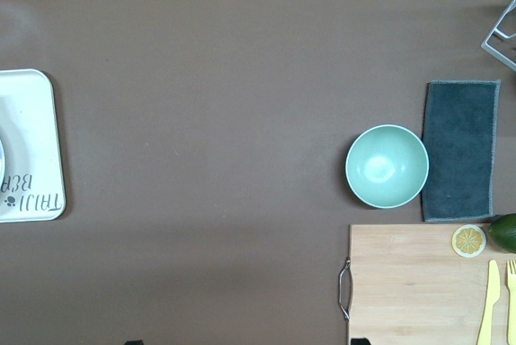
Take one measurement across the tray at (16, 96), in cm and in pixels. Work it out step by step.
Actual size ≈ 26.9 cm
Opposite edges: (23, 69), (23, 221)
Size in pixels = 221 - 69 = 152 px
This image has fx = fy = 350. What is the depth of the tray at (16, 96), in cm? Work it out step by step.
Depth = focal length × actual size / size in pixels = 350 × 26.9 / 152 = 61.9 cm
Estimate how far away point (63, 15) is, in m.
0.598
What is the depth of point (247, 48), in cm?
59.4
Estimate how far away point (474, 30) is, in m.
0.579
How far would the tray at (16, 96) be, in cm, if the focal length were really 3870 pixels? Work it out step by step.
Depth = focal length × actual size / size in pixels = 3870 × 26.9 / 152 = 684.9 cm
